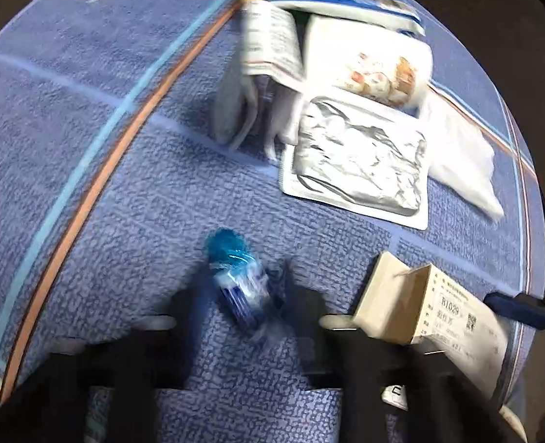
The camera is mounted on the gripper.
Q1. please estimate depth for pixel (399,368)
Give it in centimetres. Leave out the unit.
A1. 8

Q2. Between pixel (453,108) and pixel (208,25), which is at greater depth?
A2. pixel (453,108)

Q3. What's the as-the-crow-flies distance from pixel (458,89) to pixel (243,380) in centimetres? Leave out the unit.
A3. 33

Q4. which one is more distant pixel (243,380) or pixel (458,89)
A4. pixel (458,89)

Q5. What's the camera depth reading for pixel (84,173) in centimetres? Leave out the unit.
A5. 14

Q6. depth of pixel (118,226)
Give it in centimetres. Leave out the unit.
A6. 14

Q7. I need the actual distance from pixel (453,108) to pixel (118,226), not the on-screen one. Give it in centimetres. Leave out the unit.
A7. 30

